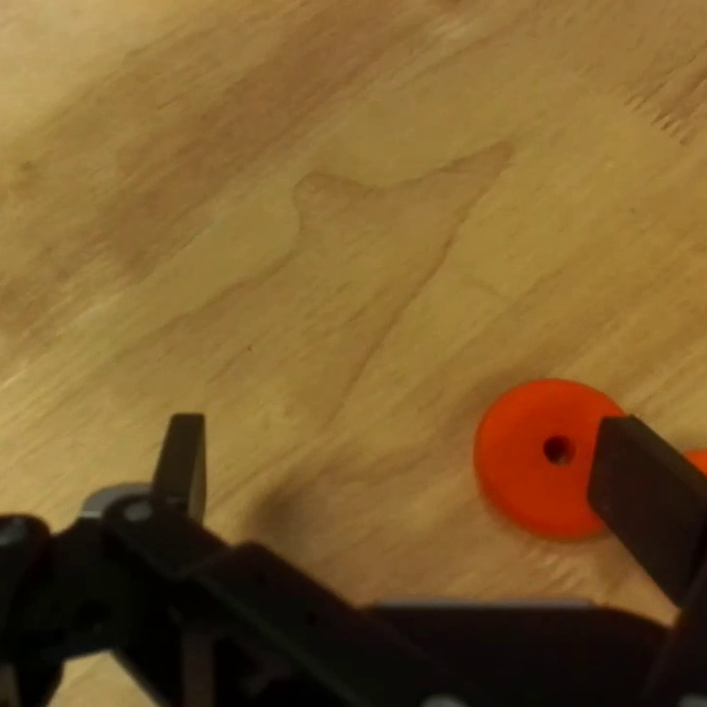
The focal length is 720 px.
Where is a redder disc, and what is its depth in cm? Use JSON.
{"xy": [539, 423], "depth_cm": 17.0}
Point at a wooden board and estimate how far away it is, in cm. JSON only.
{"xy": [303, 217], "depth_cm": 21.1}
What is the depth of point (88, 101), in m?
0.24
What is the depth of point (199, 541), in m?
0.11
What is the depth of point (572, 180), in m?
0.20
